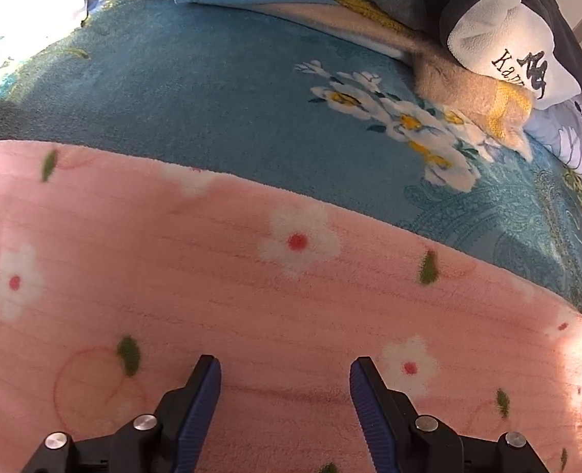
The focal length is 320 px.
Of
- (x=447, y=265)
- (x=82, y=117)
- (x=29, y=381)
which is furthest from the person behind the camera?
(x=82, y=117)

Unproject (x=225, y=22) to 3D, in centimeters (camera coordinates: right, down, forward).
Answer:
(-6.8, -23.7, 28.1)

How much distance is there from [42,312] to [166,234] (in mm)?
70

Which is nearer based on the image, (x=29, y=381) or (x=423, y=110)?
(x=29, y=381)

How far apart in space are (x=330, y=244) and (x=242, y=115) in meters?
0.130

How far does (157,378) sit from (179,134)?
15.6 centimetres

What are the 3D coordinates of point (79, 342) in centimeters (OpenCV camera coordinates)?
(-8.9, 4.2, 10.5)

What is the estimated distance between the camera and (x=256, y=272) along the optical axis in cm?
13.4

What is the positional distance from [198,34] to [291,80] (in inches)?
4.54

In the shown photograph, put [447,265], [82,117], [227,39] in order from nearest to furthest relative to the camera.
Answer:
[447,265], [82,117], [227,39]

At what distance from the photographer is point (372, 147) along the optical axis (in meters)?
0.236

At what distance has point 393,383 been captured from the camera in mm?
129

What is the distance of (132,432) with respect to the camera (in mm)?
61

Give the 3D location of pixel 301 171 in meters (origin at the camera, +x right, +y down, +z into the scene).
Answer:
(0.007, -0.043, 0.207)

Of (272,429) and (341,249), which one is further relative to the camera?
(341,249)

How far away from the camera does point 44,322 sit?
10.3cm

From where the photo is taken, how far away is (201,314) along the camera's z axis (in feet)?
0.402

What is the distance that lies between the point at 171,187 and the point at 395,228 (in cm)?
11.3

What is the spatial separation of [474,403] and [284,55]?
319mm

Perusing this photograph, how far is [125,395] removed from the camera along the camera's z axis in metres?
0.101

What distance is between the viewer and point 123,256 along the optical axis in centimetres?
12.3

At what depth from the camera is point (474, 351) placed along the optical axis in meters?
0.144
